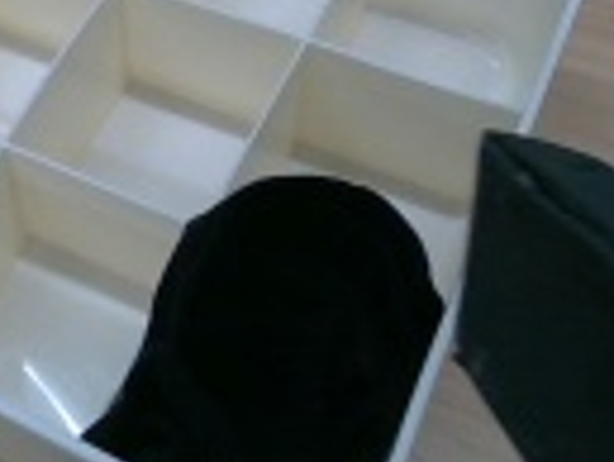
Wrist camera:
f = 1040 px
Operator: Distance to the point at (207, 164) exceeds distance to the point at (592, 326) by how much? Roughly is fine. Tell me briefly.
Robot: Around 0.23 meters, I think.
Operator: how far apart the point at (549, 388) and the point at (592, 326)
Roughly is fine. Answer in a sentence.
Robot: I get 0.01 meters.
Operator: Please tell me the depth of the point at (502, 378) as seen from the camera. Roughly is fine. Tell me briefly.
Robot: Somewhere near 0.10 meters.
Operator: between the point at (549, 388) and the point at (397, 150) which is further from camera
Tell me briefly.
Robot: Looks like the point at (397, 150).
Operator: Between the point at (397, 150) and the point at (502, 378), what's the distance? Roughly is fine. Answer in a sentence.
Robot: It's about 0.20 meters.
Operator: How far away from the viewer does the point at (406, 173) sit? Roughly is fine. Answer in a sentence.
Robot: The point at (406, 173) sits about 0.31 meters away.
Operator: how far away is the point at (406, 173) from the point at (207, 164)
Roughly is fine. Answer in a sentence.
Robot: I'd say 0.06 meters.
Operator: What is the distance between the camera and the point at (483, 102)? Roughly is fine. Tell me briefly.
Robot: 0.27 meters.
